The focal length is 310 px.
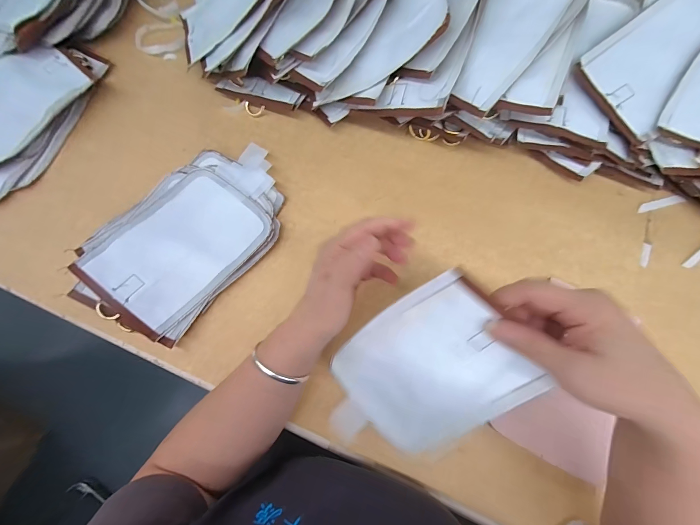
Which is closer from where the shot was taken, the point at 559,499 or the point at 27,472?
the point at 559,499

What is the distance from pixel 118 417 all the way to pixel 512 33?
1578 millimetres

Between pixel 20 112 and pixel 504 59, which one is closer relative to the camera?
pixel 504 59

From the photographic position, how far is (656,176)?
36.9 cm

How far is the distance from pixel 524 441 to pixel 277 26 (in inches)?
21.18

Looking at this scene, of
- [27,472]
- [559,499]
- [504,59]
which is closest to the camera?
[559,499]

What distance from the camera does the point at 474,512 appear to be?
0.30 metres

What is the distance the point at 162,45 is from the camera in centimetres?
45.4

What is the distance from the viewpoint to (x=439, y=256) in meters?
0.37

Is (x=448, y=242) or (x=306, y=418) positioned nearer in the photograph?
(x=306, y=418)

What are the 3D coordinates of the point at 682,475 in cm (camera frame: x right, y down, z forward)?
(19.7, 12.6, 18.5)

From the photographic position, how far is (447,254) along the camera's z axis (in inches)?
14.64

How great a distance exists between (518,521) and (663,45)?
1.717 feet

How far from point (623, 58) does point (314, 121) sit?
14.47 inches

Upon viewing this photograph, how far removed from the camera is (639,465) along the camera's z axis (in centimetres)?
20.3

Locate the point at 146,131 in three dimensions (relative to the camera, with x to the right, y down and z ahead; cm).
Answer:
(-28.5, -18.3, 43.8)

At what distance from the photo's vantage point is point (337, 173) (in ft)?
1.32

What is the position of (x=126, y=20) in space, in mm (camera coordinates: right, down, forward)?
(-325, -353, 455)

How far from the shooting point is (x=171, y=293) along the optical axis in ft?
1.13

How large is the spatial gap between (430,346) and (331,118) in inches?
11.82

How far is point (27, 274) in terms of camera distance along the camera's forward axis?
508 mm

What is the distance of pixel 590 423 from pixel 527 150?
31.2 cm

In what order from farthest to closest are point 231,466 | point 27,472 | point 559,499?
point 27,472, point 559,499, point 231,466
